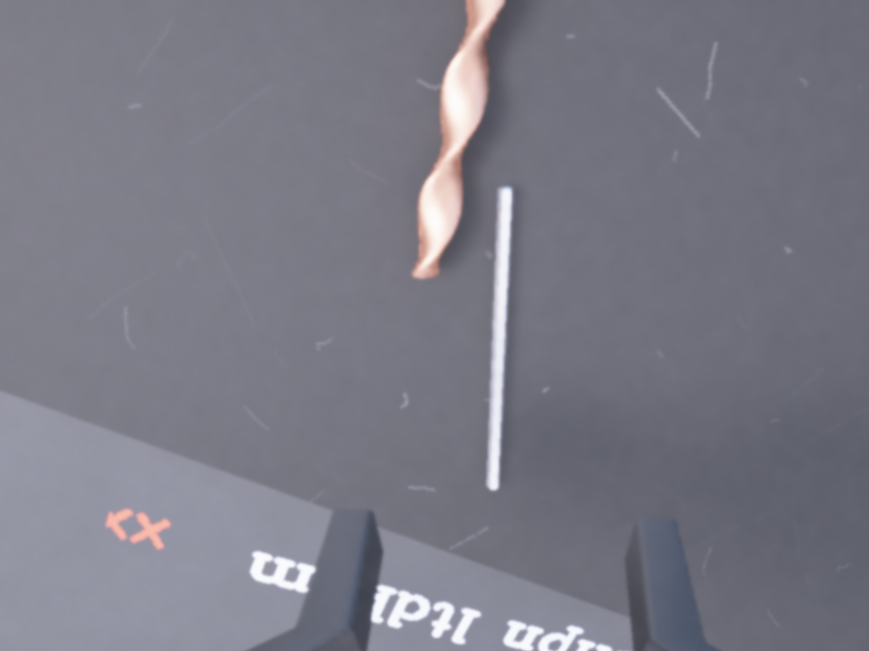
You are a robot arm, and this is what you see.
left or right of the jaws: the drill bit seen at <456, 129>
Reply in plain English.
In the photo, the drill bit seen at <456, 129> is found to the left of the gripper.
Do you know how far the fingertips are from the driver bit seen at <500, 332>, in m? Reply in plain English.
Straight-line range from the fingertips to the driver bit seen at <500, 332>: 0.049 m.
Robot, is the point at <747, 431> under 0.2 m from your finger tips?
Yes.
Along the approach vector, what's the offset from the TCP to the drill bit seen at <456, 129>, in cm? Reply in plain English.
The along-axis distance from the fingertips to the drill bit seen at <456, 129> works out to 6.0 cm.
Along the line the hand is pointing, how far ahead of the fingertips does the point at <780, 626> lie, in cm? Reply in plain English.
Moving straight along its axis, the tool tip reaches the level of the point at <780, 626> after 2.4 cm.
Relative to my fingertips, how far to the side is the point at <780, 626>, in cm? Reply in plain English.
The side-to-side move that centers the gripper on the point at <780, 626> is 8.6 cm right.
